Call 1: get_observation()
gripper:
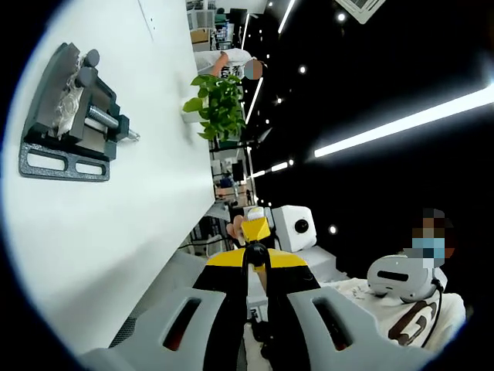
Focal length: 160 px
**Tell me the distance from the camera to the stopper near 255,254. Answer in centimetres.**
Around 11.3 cm.

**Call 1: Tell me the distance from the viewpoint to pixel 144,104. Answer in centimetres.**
Around 28.0 cm.

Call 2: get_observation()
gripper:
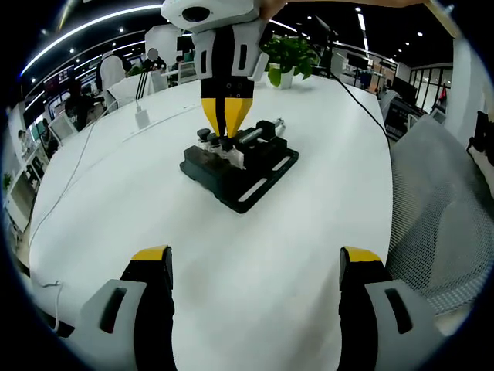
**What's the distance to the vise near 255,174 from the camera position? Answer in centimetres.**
Around 22.0 cm.

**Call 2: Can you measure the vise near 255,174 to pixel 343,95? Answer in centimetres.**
Around 90.6 cm.

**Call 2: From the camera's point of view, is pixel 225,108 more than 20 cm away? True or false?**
False.

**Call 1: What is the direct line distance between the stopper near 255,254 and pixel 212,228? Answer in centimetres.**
Around 289.7 cm.

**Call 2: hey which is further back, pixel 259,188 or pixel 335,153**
Pixel 335,153.

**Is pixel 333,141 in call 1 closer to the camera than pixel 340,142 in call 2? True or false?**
False.

